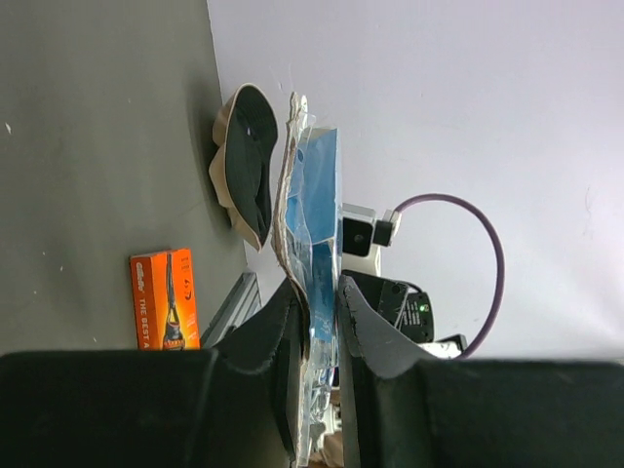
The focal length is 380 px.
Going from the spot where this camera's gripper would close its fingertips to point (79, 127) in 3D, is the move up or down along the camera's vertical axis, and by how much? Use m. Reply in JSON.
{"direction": "up", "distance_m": 0.112}

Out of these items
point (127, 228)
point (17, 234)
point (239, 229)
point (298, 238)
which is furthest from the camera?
point (239, 229)

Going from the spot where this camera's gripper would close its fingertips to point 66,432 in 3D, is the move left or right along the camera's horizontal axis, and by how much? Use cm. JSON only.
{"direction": "left", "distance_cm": 2.1}

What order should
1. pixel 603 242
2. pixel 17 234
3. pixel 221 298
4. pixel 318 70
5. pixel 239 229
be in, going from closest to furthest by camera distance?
pixel 17 234
pixel 221 298
pixel 239 229
pixel 318 70
pixel 603 242

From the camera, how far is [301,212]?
0.139 metres

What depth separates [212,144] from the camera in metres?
0.667

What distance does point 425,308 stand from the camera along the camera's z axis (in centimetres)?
40.3

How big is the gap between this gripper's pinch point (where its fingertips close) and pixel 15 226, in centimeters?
23.3

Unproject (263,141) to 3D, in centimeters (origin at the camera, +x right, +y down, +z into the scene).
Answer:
(-10.3, -17.9, 73.6)

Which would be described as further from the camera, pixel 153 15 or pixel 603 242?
pixel 603 242

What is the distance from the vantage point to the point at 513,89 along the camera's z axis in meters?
0.741

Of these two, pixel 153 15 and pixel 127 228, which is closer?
pixel 127 228

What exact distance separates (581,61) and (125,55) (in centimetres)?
79.0

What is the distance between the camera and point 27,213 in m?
0.267

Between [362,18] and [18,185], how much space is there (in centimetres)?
66.1

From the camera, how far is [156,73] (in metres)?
0.476

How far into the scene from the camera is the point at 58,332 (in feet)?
0.939

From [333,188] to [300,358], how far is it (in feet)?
0.203

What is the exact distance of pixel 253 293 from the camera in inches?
33.01

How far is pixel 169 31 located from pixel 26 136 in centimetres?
32.7

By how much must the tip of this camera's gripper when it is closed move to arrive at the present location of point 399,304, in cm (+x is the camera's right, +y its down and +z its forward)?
(6.8, 4.0, 17.0)

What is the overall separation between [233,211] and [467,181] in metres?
0.488

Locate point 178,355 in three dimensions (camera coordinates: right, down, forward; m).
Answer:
(-0.013, 0.011, 0.034)

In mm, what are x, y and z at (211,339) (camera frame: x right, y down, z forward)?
(-163, 161, 583)

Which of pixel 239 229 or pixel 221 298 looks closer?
pixel 221 298

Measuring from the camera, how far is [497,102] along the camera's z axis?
0.750 metres

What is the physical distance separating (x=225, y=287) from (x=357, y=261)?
390 millimetres
